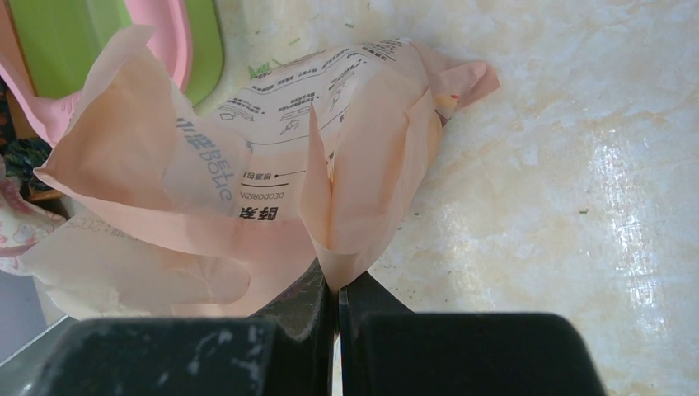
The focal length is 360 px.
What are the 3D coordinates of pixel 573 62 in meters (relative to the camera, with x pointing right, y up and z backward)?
(0.172, 0.106, -0.271)

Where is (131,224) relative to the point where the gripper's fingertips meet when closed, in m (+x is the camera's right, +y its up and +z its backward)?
(-0.098, 0.009, -0.015)

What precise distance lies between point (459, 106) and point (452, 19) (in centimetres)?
7.5

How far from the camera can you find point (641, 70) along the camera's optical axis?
254 millimetres

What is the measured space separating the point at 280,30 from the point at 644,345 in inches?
17.17

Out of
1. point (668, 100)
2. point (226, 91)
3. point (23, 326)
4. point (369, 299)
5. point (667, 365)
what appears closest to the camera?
point (369, 299)

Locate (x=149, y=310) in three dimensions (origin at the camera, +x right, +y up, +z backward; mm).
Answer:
(-93, -51, -165)

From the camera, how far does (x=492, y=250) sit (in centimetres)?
31.6

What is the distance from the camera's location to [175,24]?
33.0 cm

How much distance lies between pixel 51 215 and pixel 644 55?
0.783 metres

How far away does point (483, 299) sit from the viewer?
1.066 ft

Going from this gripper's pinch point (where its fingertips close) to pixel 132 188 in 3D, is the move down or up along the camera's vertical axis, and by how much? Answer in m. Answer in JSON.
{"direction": "up", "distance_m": 0.026}

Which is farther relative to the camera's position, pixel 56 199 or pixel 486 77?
pixel 56 199

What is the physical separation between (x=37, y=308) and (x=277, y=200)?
0.840 meters

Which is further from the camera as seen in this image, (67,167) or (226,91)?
(226,91)

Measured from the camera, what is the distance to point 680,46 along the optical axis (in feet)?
0.801

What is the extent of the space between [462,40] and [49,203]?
2.293 ft

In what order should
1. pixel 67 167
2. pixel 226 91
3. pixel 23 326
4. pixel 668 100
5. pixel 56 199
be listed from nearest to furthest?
pixel 67 167 < pixel 668 100 < pixel 226 91 < pixel 56 199 < pixel 23 326

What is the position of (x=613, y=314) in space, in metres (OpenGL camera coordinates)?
(0.211, -0.092, -0.282)

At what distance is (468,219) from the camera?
32.1cm

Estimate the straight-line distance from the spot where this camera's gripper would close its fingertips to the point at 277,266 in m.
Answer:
0.042

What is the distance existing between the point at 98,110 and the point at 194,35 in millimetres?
235

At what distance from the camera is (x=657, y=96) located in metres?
0.253

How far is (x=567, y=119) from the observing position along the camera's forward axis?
0.913 ft

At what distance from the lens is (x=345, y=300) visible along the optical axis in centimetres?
8.7

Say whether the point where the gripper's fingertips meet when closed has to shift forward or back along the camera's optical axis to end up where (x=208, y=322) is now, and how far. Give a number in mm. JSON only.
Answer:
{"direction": "back", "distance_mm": 116}

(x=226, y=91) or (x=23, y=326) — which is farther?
(x=23, y=326)
